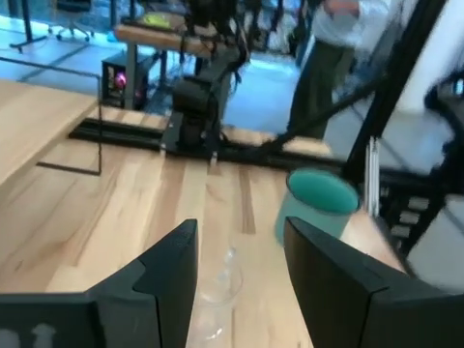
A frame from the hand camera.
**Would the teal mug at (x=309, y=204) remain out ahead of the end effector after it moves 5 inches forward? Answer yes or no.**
yes

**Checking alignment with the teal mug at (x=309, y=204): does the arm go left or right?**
right

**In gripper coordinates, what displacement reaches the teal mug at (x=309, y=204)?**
4.9 inches to the right, 5.0 inches down, 11.6 inches forward

